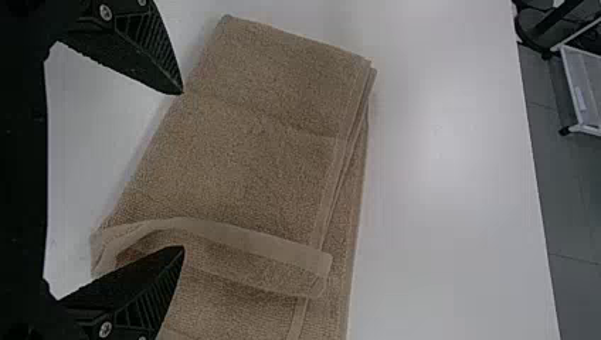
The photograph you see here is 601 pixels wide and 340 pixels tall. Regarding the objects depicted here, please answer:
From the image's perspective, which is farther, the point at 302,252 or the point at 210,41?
the point at 210,41

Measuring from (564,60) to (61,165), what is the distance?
227.1 centimetres

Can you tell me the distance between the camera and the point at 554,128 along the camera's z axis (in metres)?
1.59

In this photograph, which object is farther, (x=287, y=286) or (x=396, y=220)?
(x=396, y=220)

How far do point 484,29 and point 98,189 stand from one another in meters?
0.51

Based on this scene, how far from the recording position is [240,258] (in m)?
0.24

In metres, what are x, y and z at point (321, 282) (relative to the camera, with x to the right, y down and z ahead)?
(0.012, 0.088, 0.237)

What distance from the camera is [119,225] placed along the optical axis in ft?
0.78

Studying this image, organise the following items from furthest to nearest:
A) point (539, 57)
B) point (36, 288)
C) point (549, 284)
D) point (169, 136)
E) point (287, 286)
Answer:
1. point (539, 57)
2. point (549, 284)
3. point (169, 136)
4. point (287, 286)
5. point (36, 288)

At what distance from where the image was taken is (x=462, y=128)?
0.36 m

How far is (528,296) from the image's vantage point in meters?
0.30

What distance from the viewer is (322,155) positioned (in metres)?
0.30

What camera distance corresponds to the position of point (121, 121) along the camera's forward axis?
0.896 ft

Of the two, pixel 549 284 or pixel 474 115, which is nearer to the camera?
pixel 549 284

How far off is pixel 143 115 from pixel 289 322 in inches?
8.65

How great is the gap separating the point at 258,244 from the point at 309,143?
0.11 metres

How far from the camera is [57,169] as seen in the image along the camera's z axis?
9.77 inches

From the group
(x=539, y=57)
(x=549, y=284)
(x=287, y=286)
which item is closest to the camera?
(x=287, y=286)

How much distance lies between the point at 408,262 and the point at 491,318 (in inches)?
3.67

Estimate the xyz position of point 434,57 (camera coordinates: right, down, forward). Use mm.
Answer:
(166, -143, 394)

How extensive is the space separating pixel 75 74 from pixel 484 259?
0.43 m

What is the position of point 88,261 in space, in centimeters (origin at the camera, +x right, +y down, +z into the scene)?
(-16.4, 7.0, 23.2)

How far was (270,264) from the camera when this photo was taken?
0.24 metres
